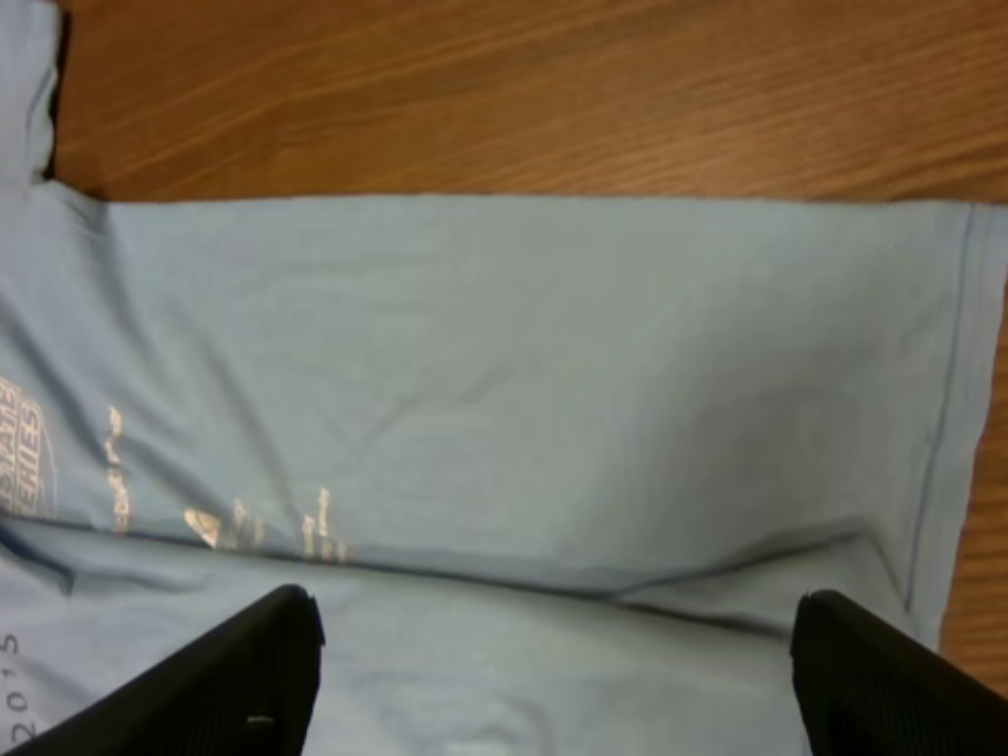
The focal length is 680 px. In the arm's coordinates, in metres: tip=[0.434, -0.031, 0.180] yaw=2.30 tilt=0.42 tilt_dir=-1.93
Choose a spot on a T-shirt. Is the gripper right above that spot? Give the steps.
T-shirt: pixel (568, 423)
Going straight down, the gripper lands at: (650, 432)
Gap right in the image ≈ -0.035 m
Gap up in the image ≈ 0.003 m
Image right, in the arm's axes = (cos(yaw), sin(yaw)) = (cos(2.30), sin(2.30)) = (-0.666, 0.746)
Image up, in the arm's axes = (-sin(yaw), cos(yaw)) = (-0.746, -0.666)
Move = gap right * image right + gap up * image up = -0.035 * (-0.666, 0.746) + 0.003 * (-0.746, -0.666) = (0.021, -0.028) m
Target = tip + move = (0.434, -0.031) + (0.021, -0.028) = (0.455, -0.059) m
Distance to move = sqrt(0.021^2 + (-0.028)^2) = 0.035 m
Lined up (within 0.02 m)? 0.035 >= 0.02, so no
